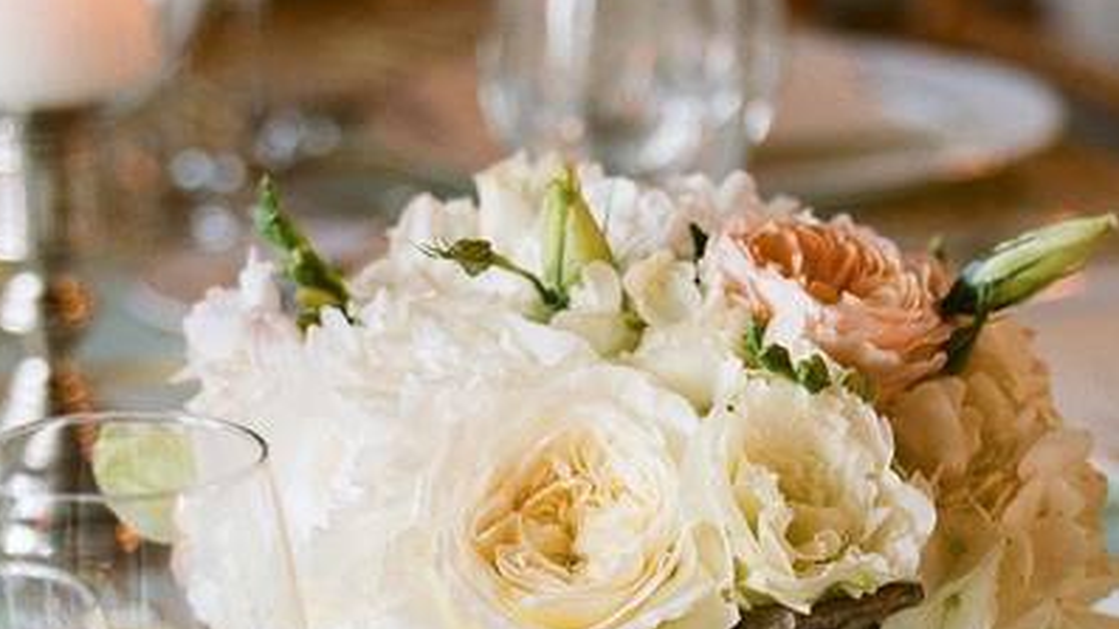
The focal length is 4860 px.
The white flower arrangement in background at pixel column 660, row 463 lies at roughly 98.5 cm from the camera.
